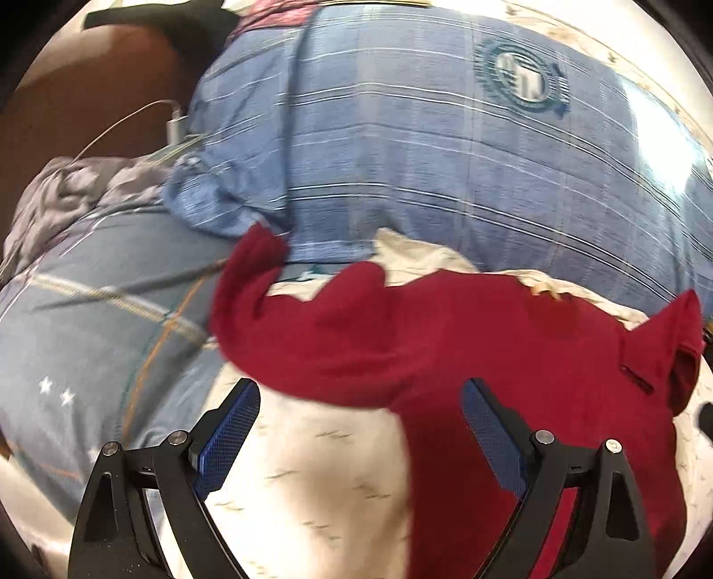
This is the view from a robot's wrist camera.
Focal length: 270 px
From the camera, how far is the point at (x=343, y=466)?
Looks like 21.8cm.
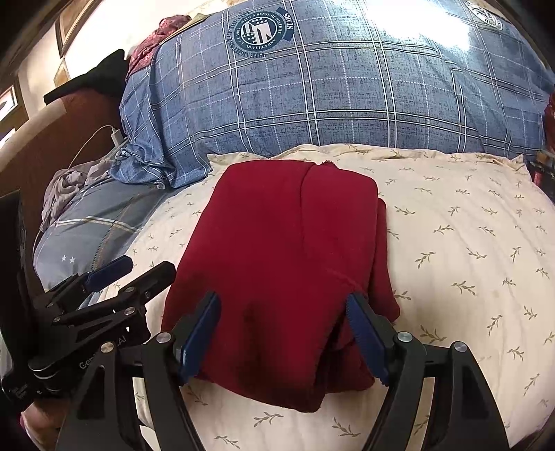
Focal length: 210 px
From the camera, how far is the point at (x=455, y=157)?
Looks like 28.7cm.
